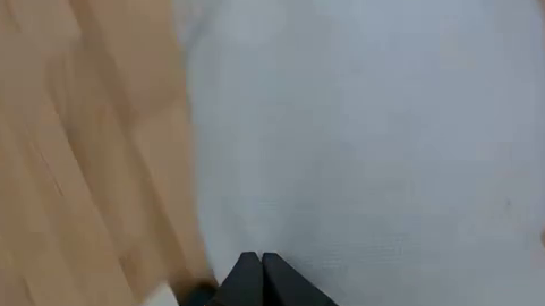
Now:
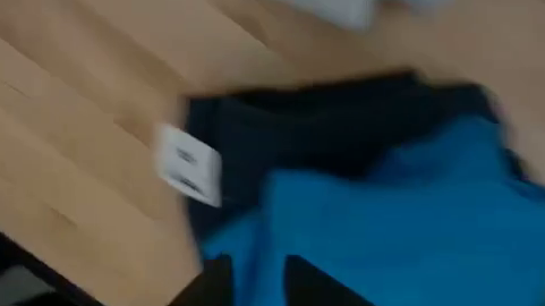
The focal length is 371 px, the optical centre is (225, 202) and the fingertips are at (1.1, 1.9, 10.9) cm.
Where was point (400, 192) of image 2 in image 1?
out of view
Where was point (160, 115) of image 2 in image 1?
[156, 277]
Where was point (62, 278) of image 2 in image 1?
out of view
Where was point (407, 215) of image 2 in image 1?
out of view
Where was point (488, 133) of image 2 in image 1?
out of view
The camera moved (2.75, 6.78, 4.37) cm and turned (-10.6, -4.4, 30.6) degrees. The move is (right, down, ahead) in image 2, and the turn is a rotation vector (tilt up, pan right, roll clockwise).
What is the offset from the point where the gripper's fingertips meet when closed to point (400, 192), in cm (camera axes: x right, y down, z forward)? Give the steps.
Same point in image 1: out of view, so can't triangulate
Estimated depth ≈ 16.2 cm
Right of the camera = (x - centre x) · depth / focal length = (400 - 225) · 16.2 / 371 = 7.6 cm
Down from the camera = (y - centre y) · depth / focal length = (192 - 202) · 16.2 / 371 = -0.4 cm
Offset = (right, down, depth) - fingertips = (7.6, -0.4, 16.2) - (1.1, 1.9, 10.9) = (6.5, -2.3, 5.3) cm
If I closed now, would that point be between the fingertips? no
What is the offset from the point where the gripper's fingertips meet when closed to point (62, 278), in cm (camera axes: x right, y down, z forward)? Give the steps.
Same point in image 1: out of view, so can't triangulate
Estimated depth ≈ 31.5 cm
Right of the camera = (x - centre x) · depth / focal length = (62 - 225) · 31.5 / 371 = -13.8 cm
Down from the camera = (y - centre y) · depth / focal length = (278 - 202) · 31.5 / 371 = 6.5 cm
Offset = (right, down, depth) - fingertips = (-13.8, 6.5, 31.5) - (1.1, 1.9, 10.9) = (-14.9, 4.6, 20.6) cm
If I closed now, would that point be between the fingertips? no
